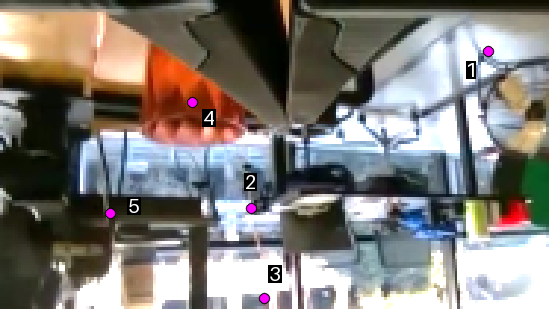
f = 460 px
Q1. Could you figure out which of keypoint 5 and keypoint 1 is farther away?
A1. keypoint 1

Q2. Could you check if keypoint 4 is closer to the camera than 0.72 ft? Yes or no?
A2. No

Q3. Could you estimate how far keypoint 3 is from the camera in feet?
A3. 12

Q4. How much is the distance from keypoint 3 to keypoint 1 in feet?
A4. 8

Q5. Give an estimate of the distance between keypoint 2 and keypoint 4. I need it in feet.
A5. 8

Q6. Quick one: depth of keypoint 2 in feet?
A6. 10

